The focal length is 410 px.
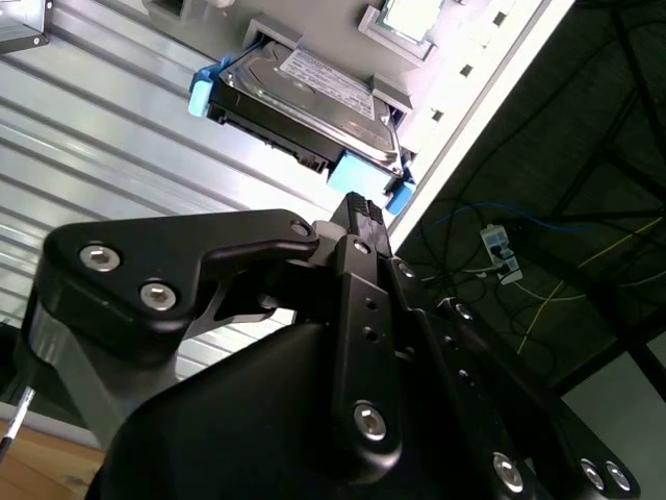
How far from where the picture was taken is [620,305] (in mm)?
1448

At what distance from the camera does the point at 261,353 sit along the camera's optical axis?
0.08 metres

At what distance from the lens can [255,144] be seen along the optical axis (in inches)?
14.28

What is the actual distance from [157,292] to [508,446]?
0.224 ft

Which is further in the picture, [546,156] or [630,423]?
[630,423]

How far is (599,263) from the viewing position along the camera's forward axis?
1351 mm

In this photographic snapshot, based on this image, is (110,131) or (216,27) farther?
(110,131)

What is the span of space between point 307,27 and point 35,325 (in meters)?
0.29

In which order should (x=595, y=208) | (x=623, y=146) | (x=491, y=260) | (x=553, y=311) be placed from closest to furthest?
(x=623, y=146) → (x=595, y=208) → (x=491, y=260) → (x=553, y=311)

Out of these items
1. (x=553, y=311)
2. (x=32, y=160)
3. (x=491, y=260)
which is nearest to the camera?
(x=32, y=160)

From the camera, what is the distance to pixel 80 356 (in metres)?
0.07

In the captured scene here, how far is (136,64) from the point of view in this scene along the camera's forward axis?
1.085 ft

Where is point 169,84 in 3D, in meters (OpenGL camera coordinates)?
(-0.134, 0.135, -0.338)

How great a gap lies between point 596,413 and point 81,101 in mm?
1905

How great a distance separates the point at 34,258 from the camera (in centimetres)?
45.0

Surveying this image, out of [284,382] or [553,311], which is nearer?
[284,382]

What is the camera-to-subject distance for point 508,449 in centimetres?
7.2

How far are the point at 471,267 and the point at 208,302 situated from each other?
4.586 feet

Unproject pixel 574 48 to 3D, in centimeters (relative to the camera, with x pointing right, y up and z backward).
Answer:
(61.2, 50.2, -102.5)

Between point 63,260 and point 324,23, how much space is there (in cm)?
28.7

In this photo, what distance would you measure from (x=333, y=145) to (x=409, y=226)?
0.700 ft

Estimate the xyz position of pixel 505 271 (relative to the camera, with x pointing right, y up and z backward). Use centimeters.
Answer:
(58.1, -7.9, -137.4)

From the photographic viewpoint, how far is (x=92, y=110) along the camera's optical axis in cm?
35.4
